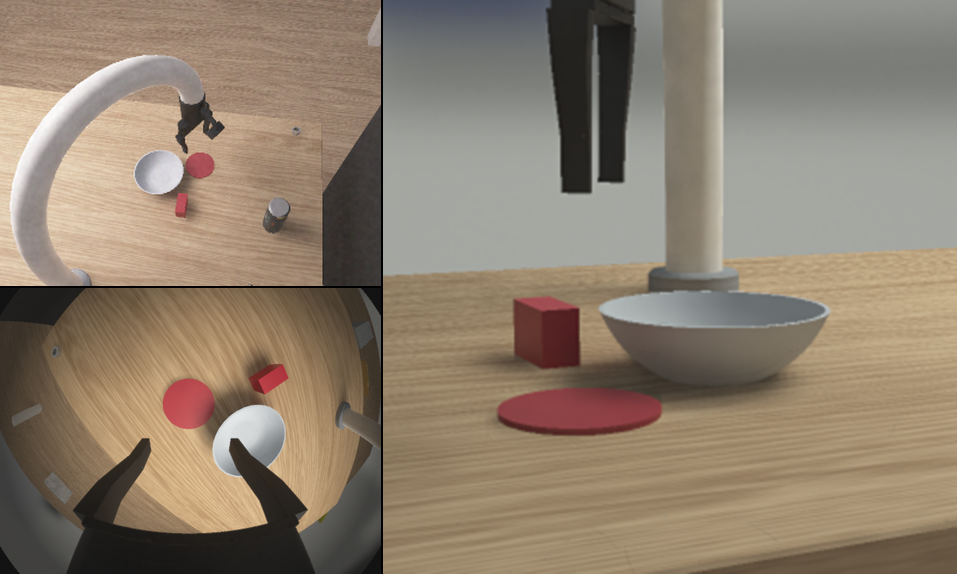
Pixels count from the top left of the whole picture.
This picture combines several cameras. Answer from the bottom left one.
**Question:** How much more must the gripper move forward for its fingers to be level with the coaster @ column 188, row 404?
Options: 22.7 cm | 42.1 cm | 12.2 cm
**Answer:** 12.2 cm

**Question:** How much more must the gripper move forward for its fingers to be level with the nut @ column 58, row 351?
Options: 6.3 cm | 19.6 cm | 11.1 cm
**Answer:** 11.1 cm

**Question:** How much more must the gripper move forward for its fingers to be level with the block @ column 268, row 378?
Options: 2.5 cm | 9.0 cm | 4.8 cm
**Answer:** 9.0 cm

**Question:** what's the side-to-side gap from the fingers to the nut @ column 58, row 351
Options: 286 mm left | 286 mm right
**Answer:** 286 mm left

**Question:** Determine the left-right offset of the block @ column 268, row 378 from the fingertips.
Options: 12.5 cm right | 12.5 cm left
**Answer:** 12.5 cm right

